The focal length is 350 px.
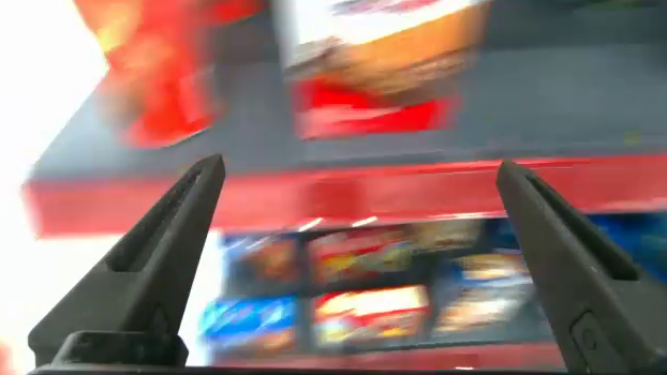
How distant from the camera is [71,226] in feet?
0.722

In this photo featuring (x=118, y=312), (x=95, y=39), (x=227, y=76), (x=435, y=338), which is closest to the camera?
(x=118, y=312)

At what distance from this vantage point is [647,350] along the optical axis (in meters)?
0.064

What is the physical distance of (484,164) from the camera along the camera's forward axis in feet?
0.718

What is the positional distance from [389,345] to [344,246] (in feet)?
0.497

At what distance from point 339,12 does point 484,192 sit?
14.0 cm

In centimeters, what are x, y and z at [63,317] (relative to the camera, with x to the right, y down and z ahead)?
(-5.2, 2.5, 6.6)

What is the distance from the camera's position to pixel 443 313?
0.461 metres

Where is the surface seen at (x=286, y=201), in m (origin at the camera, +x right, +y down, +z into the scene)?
(-0.030, 0.009, 0.224)

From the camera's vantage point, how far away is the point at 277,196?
22.2 cm

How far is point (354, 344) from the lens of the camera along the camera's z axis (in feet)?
1.602

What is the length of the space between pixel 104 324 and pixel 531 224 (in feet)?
0.359

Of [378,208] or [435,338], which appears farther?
[435,338]

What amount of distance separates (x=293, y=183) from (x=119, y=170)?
4.30 inches

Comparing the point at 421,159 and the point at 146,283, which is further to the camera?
the point at 421,159

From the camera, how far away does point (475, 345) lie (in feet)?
1.630

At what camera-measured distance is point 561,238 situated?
0.291ft

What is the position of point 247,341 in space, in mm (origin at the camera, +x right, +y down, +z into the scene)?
(-114, 202, 457)

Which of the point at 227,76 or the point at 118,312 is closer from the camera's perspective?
the point at 118,312

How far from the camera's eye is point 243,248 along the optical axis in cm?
54.3

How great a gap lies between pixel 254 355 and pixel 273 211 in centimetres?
33.3

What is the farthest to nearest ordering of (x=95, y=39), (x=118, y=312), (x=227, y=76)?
(x=227, y=76), (x=95, y=39), (x=118, y=312)

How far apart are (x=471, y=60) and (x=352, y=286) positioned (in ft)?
1.183
